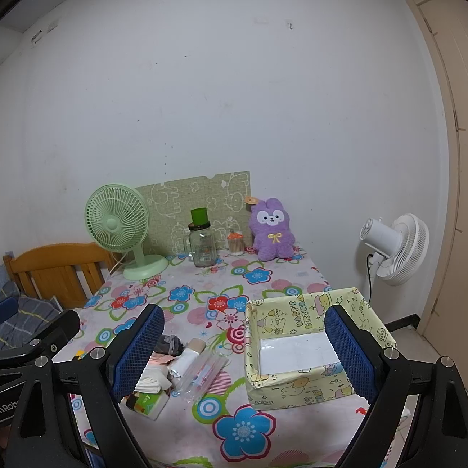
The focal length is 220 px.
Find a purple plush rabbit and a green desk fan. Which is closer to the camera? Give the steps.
Purple plush rabbit: at (274, 239), depth ~ 69.9 cm
Green desk fan: at (116, 210), depth ~ 54.9 cm
Compare the depths: 54.9 < 69.9
Closer to the camera: green desk fan
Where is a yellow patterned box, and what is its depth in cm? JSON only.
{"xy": [292, 315], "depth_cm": 35.7}
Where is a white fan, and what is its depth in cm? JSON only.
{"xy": [400, 246], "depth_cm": 66.1}
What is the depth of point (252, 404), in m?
0.243
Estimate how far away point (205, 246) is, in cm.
69.7
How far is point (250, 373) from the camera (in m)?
0.222
